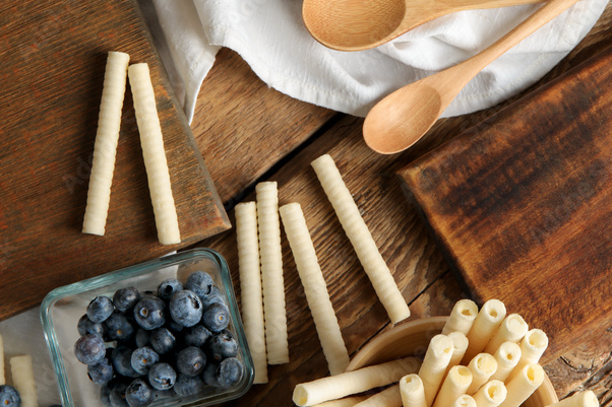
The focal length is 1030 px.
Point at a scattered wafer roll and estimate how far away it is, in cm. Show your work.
Pixel: (105, 143)
Edges: (95, 234), (117, 52)
Size in the image = √((117 − 95)² + (234 − 52)²) = 183 px
Actual size ≈ 10.3 cm
Depth = focal length × actual size ÷ size in the image = 1030 × 10.3 ÷ 183 = 58.0 cm
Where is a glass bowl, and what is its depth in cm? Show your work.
Pixel: (143, 280)
Edges: (58, 378), (233, 290)
Size in the image = √((233 − 58)² + (378 − 290)²) = 196 px
Actual size ≈ 10.8 cm
Depth = focal length × actual size ÷ size in the image = 1030 × 10.8 ÷ 196 = 56.8 cm
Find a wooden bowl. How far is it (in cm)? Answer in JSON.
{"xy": [417, 345], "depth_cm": 54.5}
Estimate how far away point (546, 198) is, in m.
0.594
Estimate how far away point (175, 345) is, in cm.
55.1
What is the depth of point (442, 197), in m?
0.594
